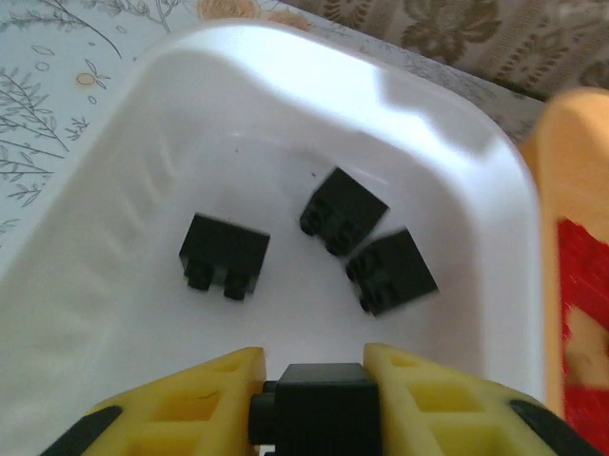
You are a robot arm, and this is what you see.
Q: Suppose the robot wants the orange tray at (571,142) dead centre in its view. Should it rotate the camera left or right?
A: Right
Q: Compared with the spot now at the image centre, does the white tray at (457,161) slip out of the picture later or earlier when the camera turns left?
A: Earlier
Q: If someone blew on the orange tray at (571,142) from the side facing the middle of the photo, which way would it drift in the image, left or right?
A: Right
